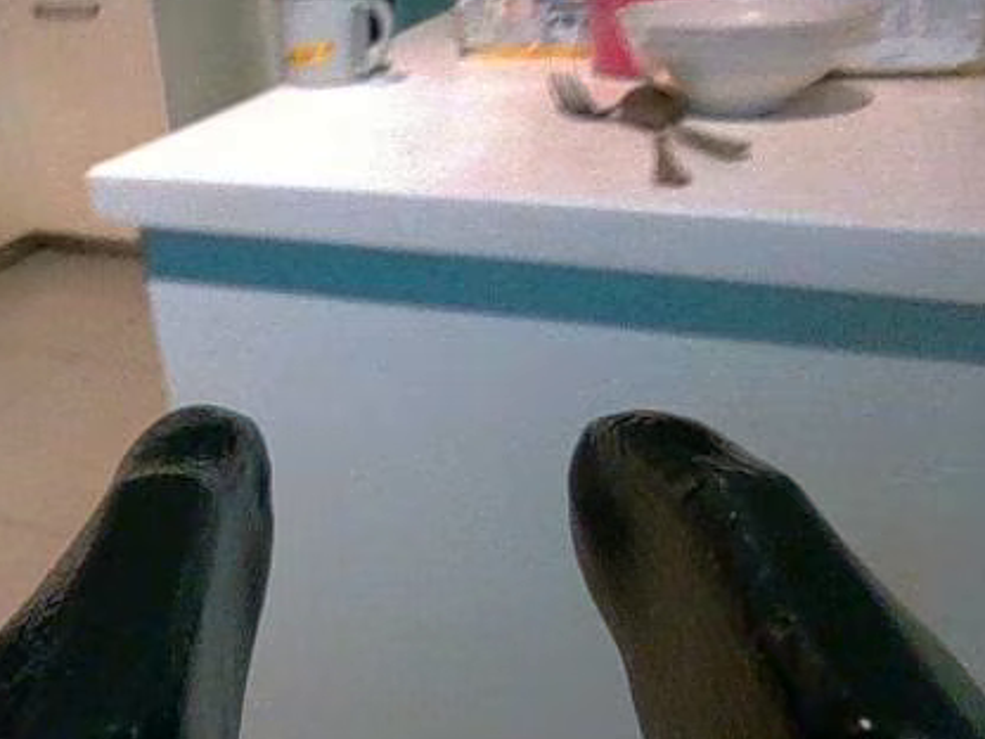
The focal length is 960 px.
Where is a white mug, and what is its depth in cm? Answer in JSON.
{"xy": [332, 13], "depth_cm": 76.7}
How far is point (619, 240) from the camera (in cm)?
48.0
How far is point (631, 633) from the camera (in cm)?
9.2
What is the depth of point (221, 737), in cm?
7.4
